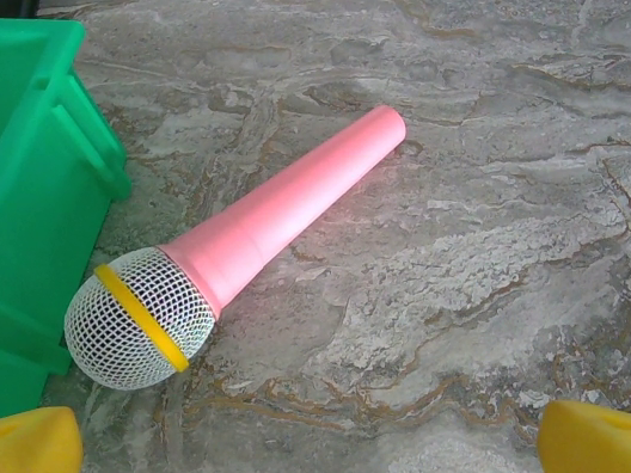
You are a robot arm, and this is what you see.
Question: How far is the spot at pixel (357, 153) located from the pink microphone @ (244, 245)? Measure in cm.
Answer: 7.6

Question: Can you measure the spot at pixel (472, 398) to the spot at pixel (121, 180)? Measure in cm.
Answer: 18.9

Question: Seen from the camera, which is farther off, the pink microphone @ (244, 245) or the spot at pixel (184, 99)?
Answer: spot at pixel (184, 99)

